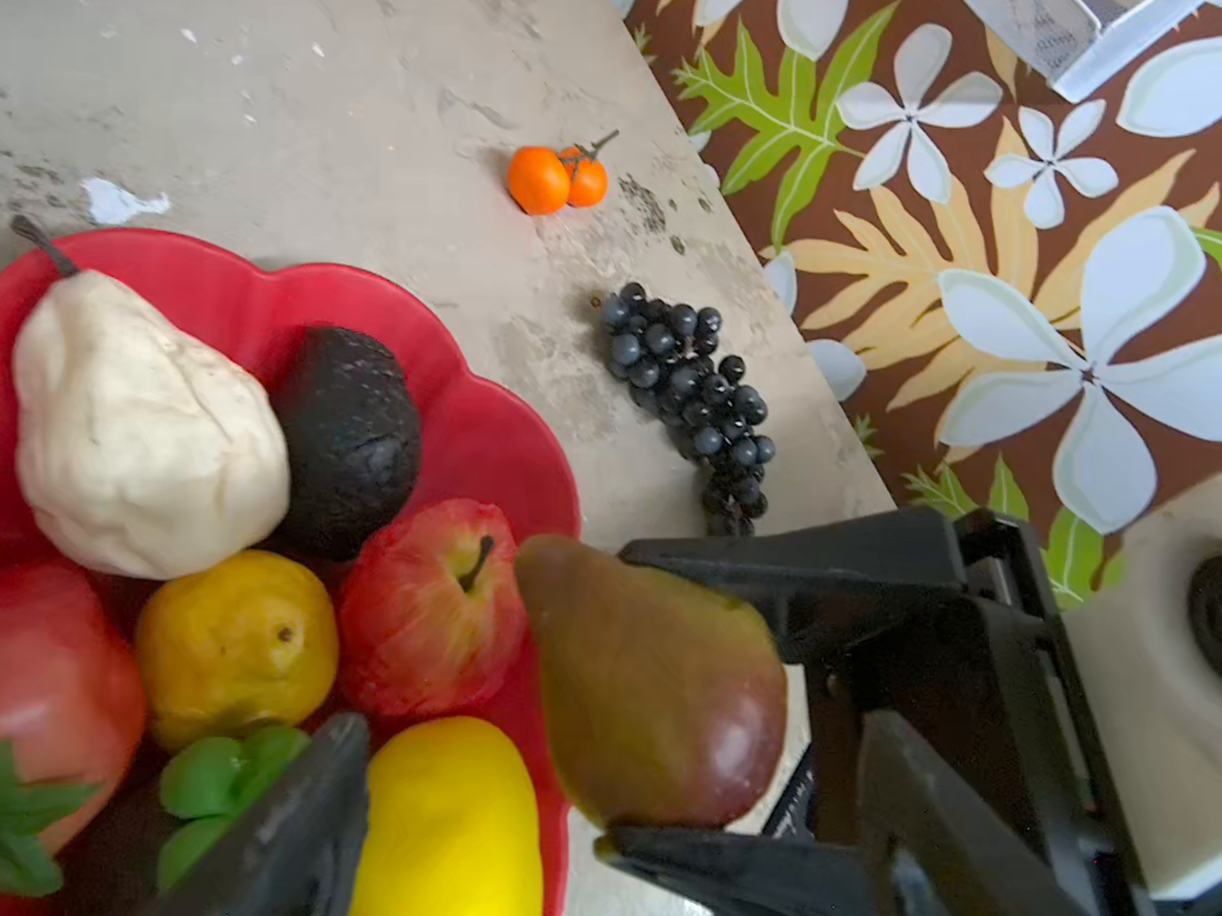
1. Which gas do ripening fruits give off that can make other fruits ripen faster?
Ripening fruits give off ethylene gas.
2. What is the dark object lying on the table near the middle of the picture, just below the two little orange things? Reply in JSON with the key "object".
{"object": "bunch of dark grapes"}
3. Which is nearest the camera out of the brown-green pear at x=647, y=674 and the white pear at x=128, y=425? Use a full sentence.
Checking the brown-green pear at x=647, y=674 against the white pear at x=128, y=425, the one with less depth is the brown-green pear.
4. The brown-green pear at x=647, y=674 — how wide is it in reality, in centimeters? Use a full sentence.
The span of the brown-green pear at x=647, y=674 from edge to edge is 4.9 cm.
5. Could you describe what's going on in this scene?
A dark gripper is holding a pear beside a red scalloped dish filled with assorted fruit. More small produce sits on a worn, pale tabletop. Beyond the table's edge is a brown surface with a bold floral design.
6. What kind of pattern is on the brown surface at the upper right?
White flowers and tropical leaves
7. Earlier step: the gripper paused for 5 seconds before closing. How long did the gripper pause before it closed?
The gripper paused for 5 seconds before closing.
